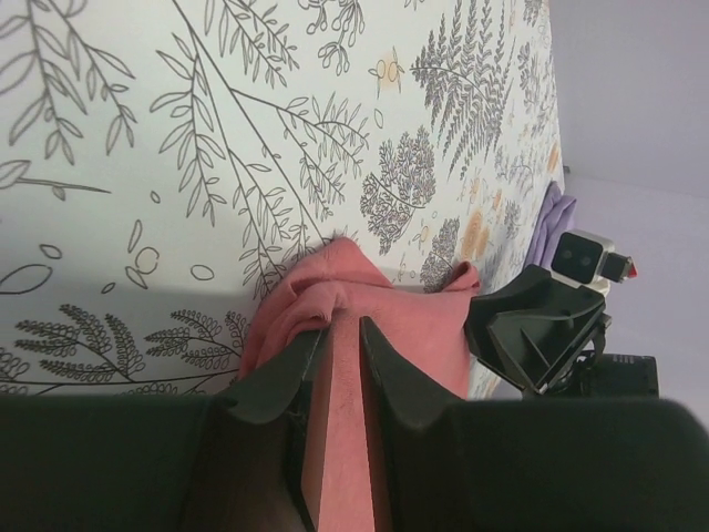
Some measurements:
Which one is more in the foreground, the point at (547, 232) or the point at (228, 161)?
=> Comparing how far the point at (547, 232) and the point at (228, 161) are from the camera, the nearer is the point at (228, 161).
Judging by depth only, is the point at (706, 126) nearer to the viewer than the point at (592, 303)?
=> No.
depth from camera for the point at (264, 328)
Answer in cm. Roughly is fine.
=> Measured from the camera, the point at (264, 328) is 13 centimeters away.
